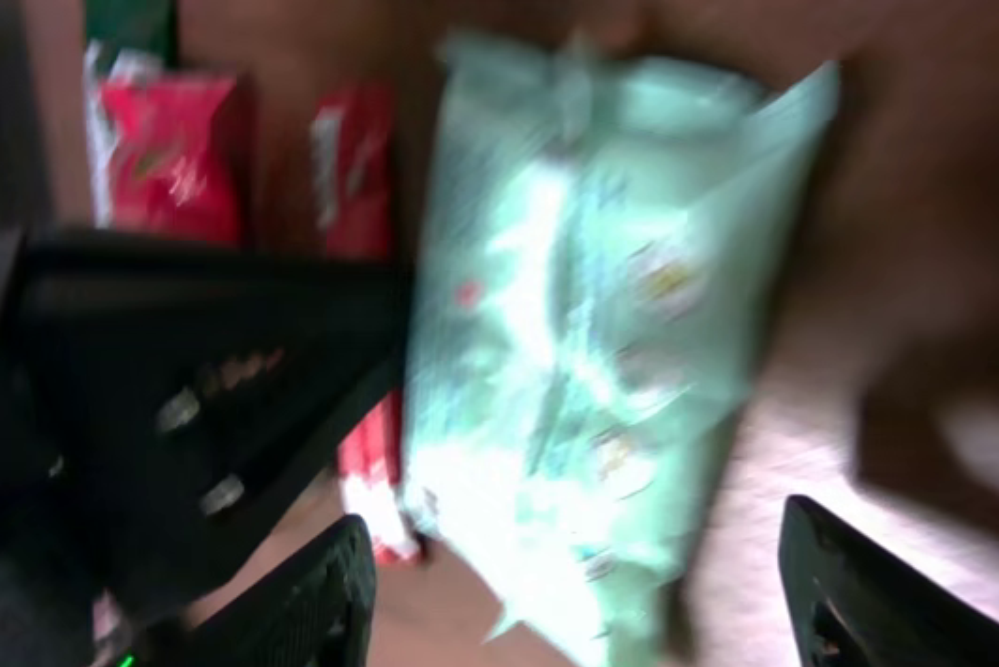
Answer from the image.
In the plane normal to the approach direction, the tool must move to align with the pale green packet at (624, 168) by 1.0 centimetres right and 5.4 centimetres up.
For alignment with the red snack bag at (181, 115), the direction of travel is left.
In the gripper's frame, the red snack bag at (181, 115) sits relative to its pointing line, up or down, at 5.2 centimetres up.
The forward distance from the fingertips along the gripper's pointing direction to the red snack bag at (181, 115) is 17.4 centimetres.
